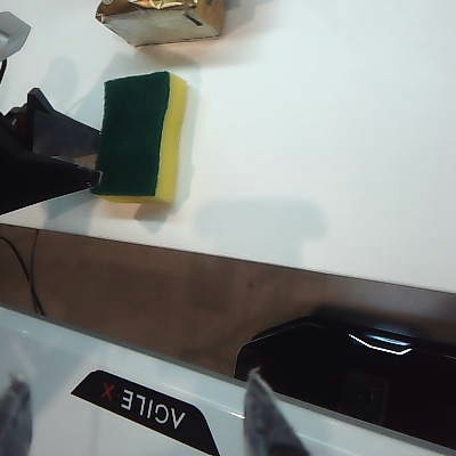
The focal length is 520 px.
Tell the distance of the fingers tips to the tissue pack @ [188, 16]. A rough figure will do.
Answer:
345 mm
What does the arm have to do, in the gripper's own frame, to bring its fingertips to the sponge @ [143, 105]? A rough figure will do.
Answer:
left by 36 mm, down by 87 mm, forward by 330 mm
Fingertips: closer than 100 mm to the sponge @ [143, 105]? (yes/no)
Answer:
no
